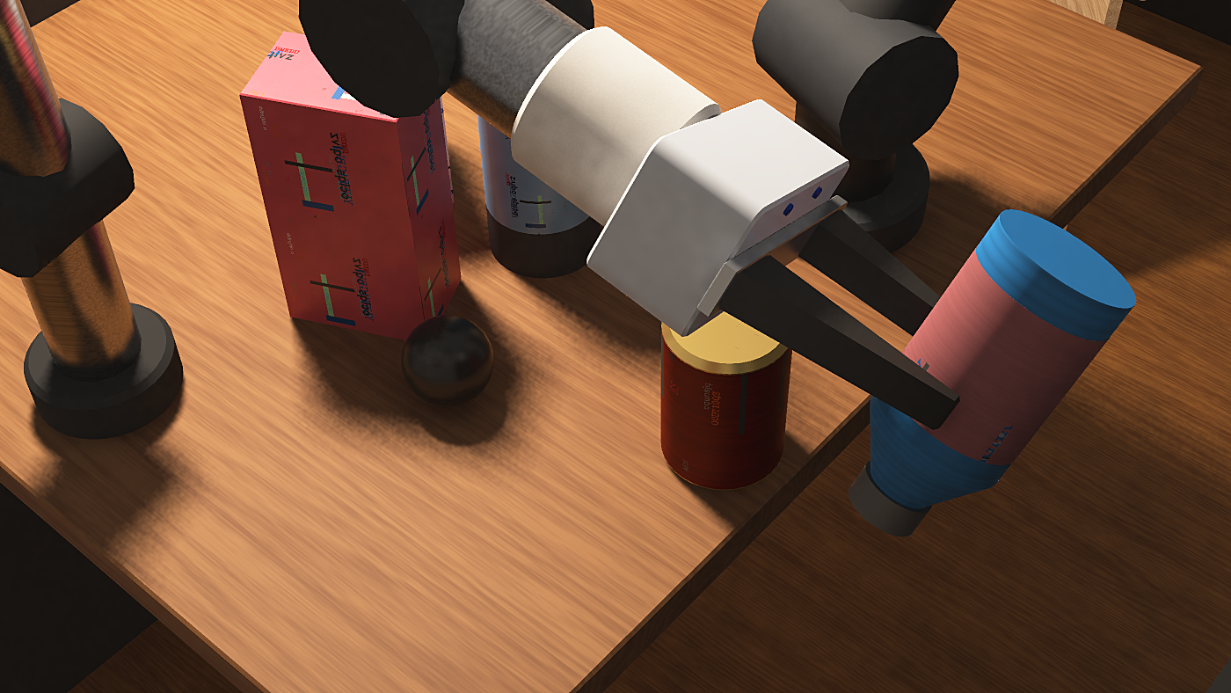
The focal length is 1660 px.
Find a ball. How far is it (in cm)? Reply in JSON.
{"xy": [447, 361], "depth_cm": 99.1}
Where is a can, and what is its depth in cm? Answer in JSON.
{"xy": [723, 403], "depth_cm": 92.1}
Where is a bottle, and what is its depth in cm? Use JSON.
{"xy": [994, 365], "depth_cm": 58.7}
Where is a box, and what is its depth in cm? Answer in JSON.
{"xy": [351, 198], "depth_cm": 98.8}
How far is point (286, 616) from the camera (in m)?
0.93
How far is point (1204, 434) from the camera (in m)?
1.97
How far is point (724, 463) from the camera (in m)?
0.96
